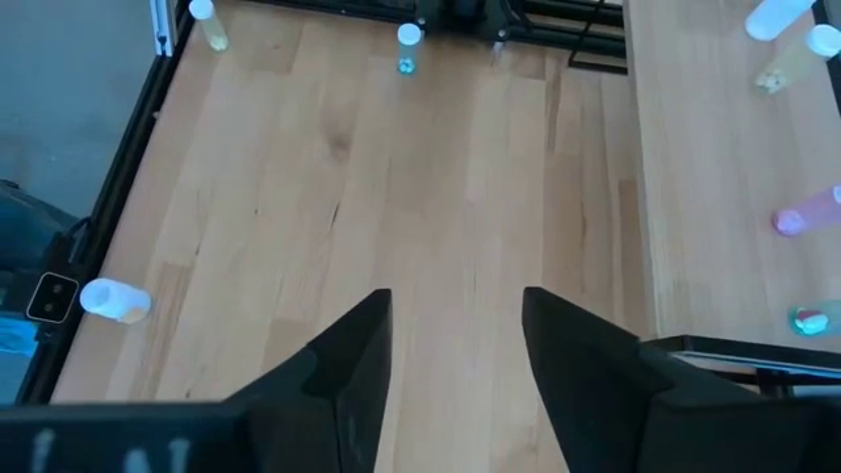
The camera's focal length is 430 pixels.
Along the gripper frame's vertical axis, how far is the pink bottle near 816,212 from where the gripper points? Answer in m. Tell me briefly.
It's 0.043 metres down.
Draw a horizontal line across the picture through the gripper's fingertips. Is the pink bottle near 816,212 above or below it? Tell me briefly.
The pink bottle near 816,212 appears above the gripper's fingertips in the picture.
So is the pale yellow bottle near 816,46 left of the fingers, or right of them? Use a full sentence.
Compared with the jaws, the pale yellow bottle near 816,46 is off to the right.
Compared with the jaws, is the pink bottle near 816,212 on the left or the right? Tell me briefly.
The pink bottle near 816,212 lies to the gripper's right.
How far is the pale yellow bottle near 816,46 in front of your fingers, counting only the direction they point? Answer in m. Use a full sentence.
Measured along the approach axis, the fingertips are short of the pale yellow bottle near 816,46 by 0.281 metres.
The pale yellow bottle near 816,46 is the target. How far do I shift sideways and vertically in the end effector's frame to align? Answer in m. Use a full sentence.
Move the gripper 0.315 metres to the right and 0.077 metres up.
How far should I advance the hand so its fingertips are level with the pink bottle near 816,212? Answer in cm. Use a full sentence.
To be level with the pink bottle near 816,212, the gripper must still advance 21.0 centimetres.
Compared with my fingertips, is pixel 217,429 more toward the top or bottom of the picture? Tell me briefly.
Pixel 217,429 is nearer the bottom of the picture than the fingertips.
